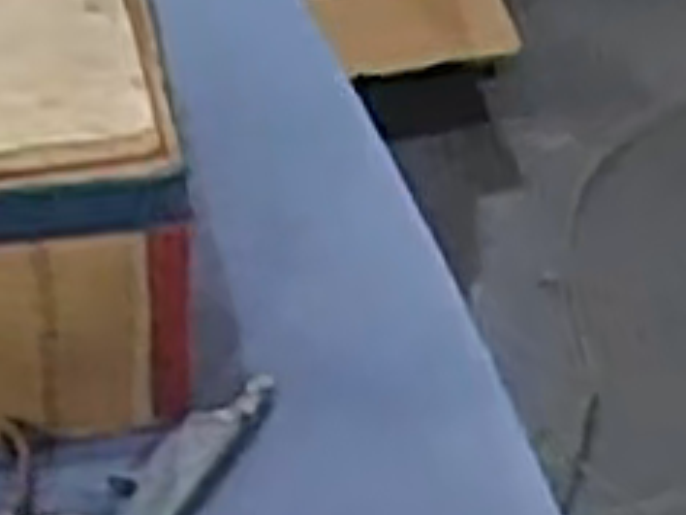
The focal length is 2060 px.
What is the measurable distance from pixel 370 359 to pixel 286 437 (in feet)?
0.253

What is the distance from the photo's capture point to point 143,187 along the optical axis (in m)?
0.725

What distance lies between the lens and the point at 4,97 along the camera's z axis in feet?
2.442

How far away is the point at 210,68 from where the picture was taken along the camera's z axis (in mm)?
961

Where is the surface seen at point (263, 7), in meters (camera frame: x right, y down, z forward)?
(-0.040, -0.126, 1.038)

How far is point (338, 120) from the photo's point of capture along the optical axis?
38.77 inches

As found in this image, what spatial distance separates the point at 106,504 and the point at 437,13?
160.6 centimetres

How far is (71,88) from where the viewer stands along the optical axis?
0.757 meters

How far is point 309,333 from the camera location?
2.812 ft

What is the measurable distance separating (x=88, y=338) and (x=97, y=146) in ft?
0.266

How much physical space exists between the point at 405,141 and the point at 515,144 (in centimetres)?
11.1

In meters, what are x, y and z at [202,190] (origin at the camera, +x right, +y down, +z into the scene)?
(-0.060, -0.029, 0.882)

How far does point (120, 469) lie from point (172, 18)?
0.288m

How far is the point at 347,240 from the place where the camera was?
0.913 metres

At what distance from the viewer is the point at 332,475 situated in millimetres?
792

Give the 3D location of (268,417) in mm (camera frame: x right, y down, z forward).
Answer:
(-29, 62, 802)

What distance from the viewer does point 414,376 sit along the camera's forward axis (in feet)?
2.850
